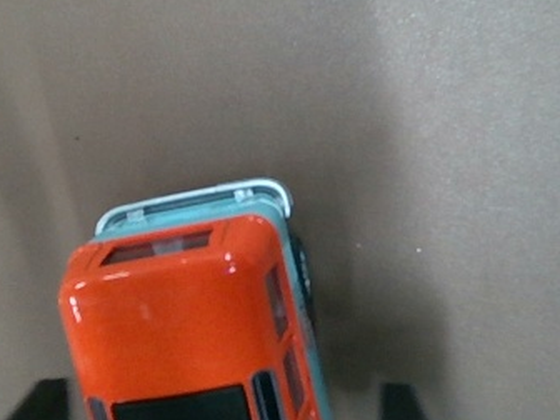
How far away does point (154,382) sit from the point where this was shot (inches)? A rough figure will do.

5 inches

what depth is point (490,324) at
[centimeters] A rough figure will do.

18 centimeters

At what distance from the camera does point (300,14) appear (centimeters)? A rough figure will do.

16 centimeters

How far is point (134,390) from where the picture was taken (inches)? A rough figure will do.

5 inches

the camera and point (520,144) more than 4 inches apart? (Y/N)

Y

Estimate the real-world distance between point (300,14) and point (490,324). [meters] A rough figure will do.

0.10 meters

